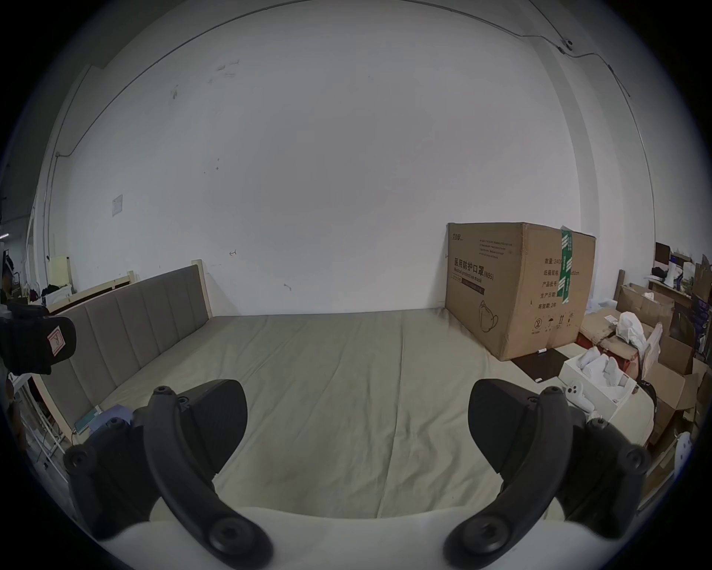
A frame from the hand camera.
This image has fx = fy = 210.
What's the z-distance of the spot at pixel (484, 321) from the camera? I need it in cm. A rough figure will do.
roughly 76cm

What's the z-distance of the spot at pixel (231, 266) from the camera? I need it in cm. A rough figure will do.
roughly 113cm

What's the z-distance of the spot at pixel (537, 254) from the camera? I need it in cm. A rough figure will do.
roughly 52cm

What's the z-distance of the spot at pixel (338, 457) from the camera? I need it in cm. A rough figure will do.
roughly 35cm

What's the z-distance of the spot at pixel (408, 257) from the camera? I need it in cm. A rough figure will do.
roughly 114cm

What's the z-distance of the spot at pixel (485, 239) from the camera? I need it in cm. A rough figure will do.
roughly 74cm

